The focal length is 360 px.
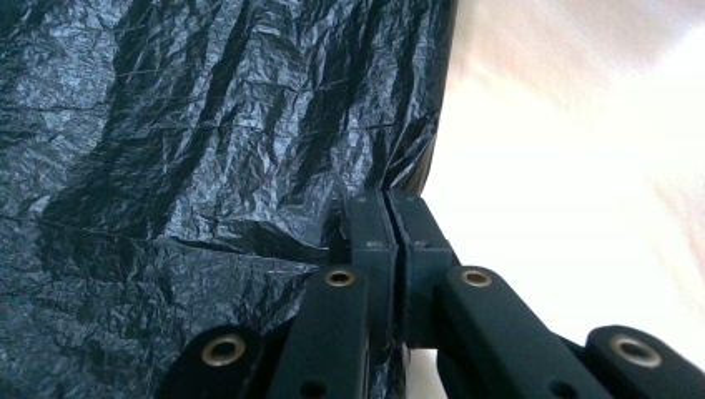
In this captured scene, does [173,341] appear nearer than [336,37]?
Yes

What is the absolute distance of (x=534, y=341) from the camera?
0.056 metres

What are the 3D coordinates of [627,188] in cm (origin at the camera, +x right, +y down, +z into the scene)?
(9.3, -0.4, 12.1)

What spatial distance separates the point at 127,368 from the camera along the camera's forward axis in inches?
3.59

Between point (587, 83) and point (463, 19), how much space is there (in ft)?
0.170

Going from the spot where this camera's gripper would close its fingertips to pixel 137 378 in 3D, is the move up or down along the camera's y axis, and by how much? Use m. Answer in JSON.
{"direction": "down", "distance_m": 0.037}

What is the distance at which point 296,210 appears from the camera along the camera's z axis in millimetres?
116

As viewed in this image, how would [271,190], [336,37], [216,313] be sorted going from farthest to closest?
[336,37] > [271,190] > [216,313]

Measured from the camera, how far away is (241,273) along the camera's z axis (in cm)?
10.5

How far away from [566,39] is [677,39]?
0.130ft

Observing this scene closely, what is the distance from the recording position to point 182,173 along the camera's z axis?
0.392 ft

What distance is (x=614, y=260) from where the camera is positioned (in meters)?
0.114

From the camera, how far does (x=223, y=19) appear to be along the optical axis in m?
0.152

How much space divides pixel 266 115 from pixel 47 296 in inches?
3.34

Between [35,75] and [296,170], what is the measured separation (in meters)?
0.107

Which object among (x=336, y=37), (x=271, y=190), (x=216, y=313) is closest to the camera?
(x=216, y=313)

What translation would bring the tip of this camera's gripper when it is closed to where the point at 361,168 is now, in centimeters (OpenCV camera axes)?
(-0.5, -1.9, 0.9)

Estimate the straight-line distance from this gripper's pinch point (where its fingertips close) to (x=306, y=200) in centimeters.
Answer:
2.5

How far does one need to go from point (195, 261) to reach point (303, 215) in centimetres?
3.5

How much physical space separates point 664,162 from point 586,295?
0.182 ft

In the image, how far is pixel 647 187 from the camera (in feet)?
0.395

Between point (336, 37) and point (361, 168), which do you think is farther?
point (336, 37)

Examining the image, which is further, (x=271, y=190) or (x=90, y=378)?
(x=271, y=190)

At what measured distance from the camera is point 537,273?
0.113 metres

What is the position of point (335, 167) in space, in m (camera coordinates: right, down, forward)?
(-0.005, -0.011, 0.123)

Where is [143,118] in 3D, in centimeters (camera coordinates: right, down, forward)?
(-7.5, -3.0, 13.1)

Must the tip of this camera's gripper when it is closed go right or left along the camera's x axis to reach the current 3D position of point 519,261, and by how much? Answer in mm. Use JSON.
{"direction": "right", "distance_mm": 45}
